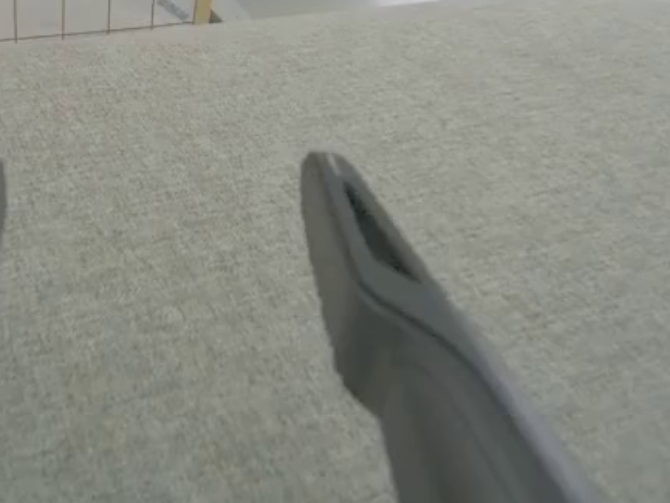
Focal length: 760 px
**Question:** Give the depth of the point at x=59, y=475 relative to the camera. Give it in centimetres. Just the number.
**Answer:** 12.0

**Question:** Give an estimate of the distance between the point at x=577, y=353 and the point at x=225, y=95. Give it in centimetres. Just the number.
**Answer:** 10.9

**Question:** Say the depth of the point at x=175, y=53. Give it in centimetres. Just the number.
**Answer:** 23.1

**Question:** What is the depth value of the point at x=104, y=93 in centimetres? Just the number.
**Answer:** 20.4

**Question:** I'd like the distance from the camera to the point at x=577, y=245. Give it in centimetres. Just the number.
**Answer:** 19.7

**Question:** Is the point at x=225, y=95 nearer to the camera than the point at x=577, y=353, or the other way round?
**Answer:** point at x=577, y=353

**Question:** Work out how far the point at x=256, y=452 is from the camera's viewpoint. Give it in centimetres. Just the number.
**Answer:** 13.3

